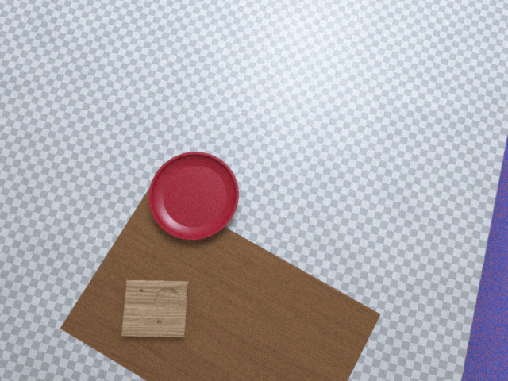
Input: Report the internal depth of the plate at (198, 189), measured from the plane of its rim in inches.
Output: 0.5
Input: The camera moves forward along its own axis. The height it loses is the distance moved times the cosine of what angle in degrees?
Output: 13
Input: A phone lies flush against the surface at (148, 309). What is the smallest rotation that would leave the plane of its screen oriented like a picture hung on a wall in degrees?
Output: 90
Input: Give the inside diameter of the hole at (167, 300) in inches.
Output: 1.9
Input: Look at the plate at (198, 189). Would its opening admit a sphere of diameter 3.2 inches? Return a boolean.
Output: true
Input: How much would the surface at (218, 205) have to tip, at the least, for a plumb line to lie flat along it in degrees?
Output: 90
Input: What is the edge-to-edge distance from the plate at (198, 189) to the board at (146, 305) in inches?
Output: 2.9
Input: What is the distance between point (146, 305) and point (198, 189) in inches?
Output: 9.0
